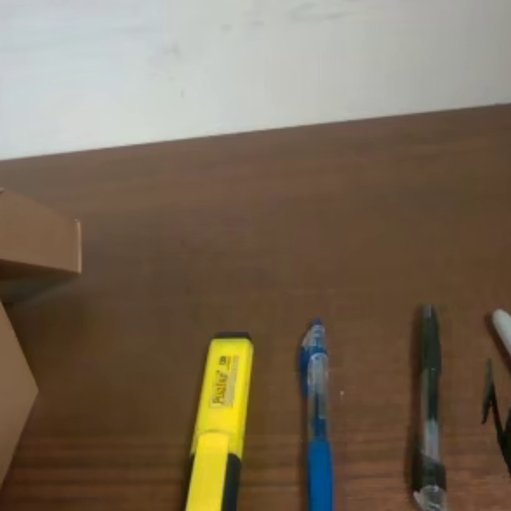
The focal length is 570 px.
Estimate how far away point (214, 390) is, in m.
0.298
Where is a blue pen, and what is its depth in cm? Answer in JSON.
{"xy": [315, 355], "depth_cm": 31.6}
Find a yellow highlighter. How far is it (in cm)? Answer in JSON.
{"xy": [226, 381], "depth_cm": 30.2}
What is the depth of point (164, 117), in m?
0.623
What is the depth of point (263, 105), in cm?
61.4
